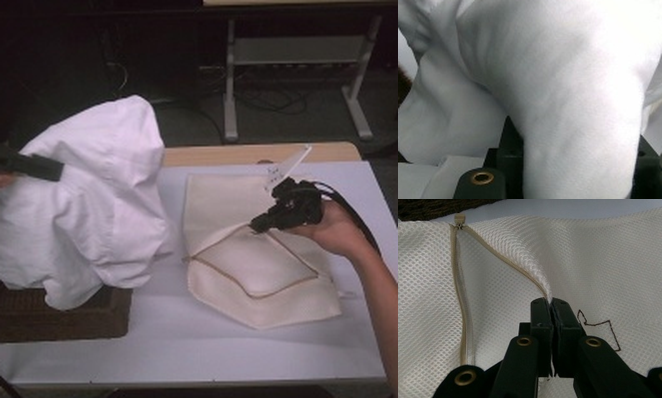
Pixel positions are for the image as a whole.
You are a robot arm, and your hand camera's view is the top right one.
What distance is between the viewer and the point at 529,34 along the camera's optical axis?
85mm

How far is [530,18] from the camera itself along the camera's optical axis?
86 mm

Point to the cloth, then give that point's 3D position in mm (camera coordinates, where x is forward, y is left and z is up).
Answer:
[575,77], at (77, -13, 6)

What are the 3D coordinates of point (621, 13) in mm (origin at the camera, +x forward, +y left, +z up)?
(83, -27, 25)

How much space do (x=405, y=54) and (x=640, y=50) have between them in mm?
454

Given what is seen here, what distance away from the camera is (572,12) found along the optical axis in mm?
82

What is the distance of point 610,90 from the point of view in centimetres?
7.5

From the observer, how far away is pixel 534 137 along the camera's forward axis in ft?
0.260

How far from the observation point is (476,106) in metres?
0.144

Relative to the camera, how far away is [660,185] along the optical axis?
7.1 centimetres

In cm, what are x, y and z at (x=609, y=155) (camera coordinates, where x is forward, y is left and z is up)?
(7.1, -2.1, -1.4)

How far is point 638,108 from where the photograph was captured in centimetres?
7.8

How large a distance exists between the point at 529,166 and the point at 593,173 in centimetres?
1.8

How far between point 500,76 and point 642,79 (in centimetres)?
4.4
